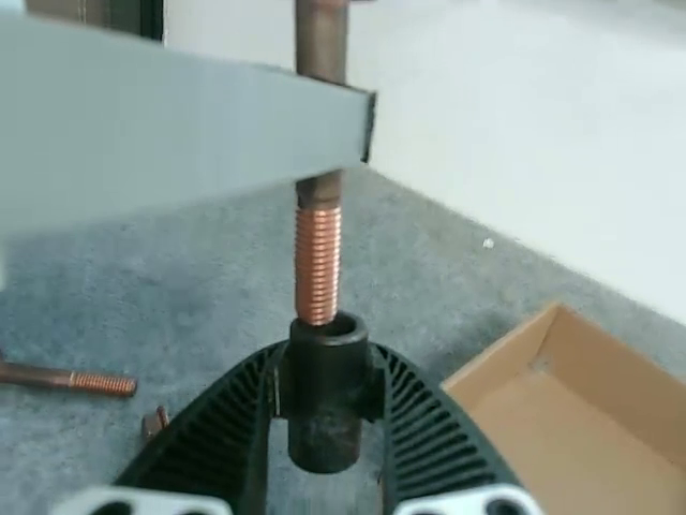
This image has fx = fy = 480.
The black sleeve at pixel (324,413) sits 110 mm from the camera.
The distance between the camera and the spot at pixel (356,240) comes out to 421 mm.
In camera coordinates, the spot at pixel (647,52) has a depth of 387 mm.
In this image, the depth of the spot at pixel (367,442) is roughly 253 mm.
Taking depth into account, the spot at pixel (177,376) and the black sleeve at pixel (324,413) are 177 mm apart.
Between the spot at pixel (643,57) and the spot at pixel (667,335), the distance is 230 mm.
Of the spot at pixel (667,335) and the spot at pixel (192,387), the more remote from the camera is the spot at pixel (667,335).
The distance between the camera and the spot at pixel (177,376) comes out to 261 mm.
